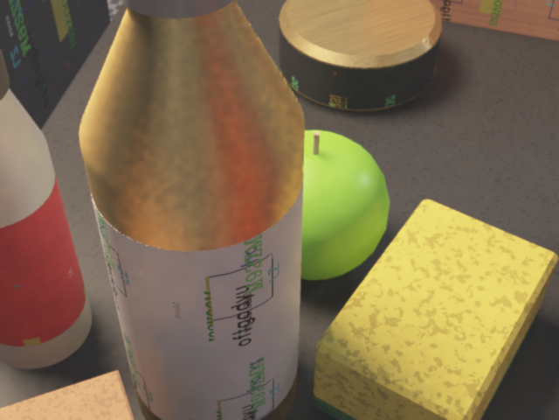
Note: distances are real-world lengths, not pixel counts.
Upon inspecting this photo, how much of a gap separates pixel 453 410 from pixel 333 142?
11.7 cm

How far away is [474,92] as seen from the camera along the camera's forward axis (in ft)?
1.457

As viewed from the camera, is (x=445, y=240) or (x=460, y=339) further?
(x=445, y=240)

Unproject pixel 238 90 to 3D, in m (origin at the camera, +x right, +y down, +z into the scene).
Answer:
(-0.010, -0.029, 0.202)

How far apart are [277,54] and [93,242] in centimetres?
16.3

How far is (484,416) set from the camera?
30.9 centimetres

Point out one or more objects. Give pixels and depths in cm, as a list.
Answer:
- sponge [432,322]: 29.1 cm

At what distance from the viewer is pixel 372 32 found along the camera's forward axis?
16.58 inches

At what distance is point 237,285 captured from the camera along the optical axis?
233mm

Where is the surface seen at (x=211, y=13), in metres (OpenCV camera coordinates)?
(-0.016, -0.045, 0.191)

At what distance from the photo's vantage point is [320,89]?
1.391 ft

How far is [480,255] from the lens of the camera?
0.312 meters

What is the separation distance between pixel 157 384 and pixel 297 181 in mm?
91

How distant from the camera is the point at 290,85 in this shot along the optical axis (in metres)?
0.441

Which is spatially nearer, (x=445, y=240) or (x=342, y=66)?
(x=445, y=240)

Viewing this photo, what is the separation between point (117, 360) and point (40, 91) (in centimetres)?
61.7

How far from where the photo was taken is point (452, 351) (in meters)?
0.282

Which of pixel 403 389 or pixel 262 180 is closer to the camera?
pixel 262 180
